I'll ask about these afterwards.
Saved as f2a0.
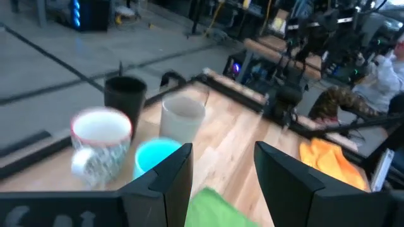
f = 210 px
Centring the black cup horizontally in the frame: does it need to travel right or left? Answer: right
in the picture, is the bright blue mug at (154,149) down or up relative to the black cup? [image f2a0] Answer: down
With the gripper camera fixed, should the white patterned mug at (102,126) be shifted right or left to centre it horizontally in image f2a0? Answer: right
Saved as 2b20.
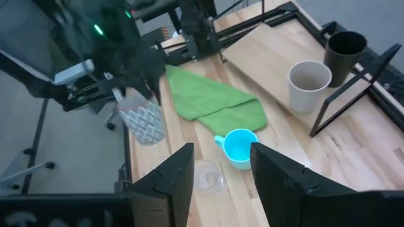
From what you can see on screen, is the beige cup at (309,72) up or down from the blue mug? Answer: up
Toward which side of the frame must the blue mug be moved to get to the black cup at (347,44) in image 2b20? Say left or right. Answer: right
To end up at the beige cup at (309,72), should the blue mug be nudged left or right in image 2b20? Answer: right
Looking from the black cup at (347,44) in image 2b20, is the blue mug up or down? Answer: down
